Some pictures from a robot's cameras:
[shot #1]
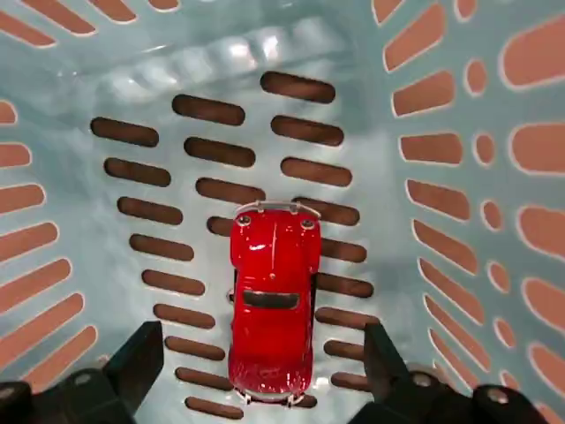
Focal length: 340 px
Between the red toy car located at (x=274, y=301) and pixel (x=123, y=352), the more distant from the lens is the red toy car located at (x=274, y=301).
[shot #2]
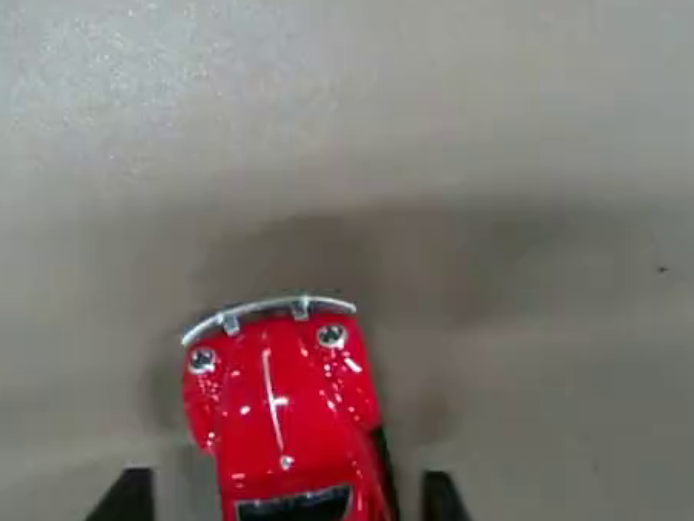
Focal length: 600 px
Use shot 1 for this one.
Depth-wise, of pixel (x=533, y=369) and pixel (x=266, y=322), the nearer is pixel (x=533, y=369).
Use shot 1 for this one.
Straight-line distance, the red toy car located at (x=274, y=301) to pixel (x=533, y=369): nine centimetres.
